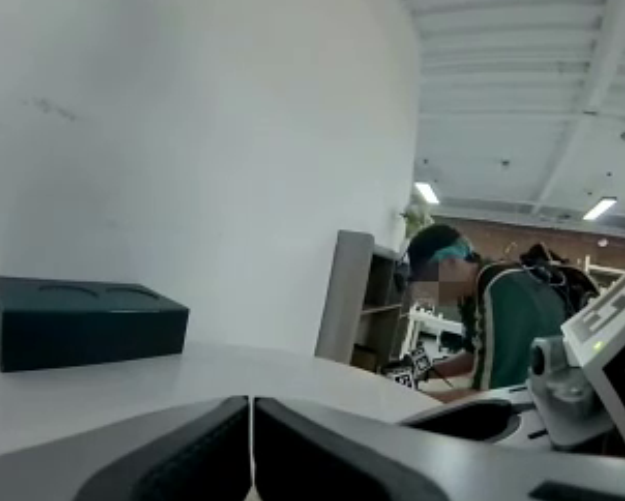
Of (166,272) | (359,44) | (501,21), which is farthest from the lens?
(501,21)

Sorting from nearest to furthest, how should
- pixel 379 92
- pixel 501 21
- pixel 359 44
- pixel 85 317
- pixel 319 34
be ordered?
pixel 85 317 < pixel 319 34 < pixel 359 44 < pixel 379 92 < pixel 501 21

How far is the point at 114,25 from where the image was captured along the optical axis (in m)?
0.356

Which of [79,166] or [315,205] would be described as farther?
[315,205]

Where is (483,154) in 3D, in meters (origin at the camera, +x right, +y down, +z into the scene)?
(2.318, -1.266, 3.977)

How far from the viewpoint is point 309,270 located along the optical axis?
980mm

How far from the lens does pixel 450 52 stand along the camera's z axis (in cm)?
222.5

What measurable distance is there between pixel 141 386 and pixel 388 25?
1.789m

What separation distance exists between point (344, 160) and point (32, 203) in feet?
3.132

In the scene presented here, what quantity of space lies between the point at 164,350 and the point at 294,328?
60.5 centimetres

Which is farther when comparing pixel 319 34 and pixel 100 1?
pixel 319 34

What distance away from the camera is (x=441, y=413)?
19.5cm

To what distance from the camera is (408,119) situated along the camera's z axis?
1787mm

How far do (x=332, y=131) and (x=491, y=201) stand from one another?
5.567m

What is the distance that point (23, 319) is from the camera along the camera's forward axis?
8.64 inches

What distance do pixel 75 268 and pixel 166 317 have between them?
169 mm

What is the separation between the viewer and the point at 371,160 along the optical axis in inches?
51.81

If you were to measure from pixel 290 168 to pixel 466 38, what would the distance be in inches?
86.61

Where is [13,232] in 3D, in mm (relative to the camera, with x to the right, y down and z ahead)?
(-385, -23, 293)

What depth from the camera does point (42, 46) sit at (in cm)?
27.5

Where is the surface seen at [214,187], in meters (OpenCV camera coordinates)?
(-0.194, -0.128, 0.594)

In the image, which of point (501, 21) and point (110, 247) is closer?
point (110, 247)

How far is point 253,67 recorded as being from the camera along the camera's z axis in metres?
0.635
